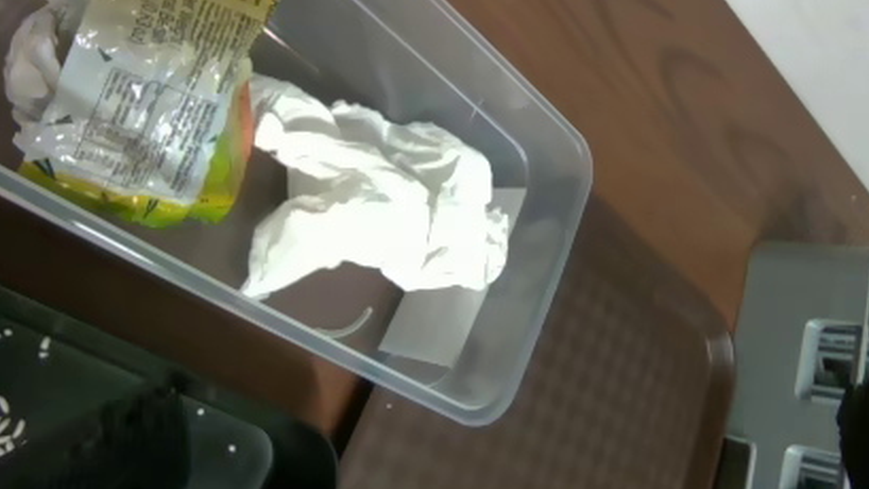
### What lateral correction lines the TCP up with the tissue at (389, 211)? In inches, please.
1.9 inches left

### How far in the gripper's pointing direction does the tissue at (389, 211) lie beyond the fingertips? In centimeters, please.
17.9 centimeters

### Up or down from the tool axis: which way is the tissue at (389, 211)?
down

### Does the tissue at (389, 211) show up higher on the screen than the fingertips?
yes

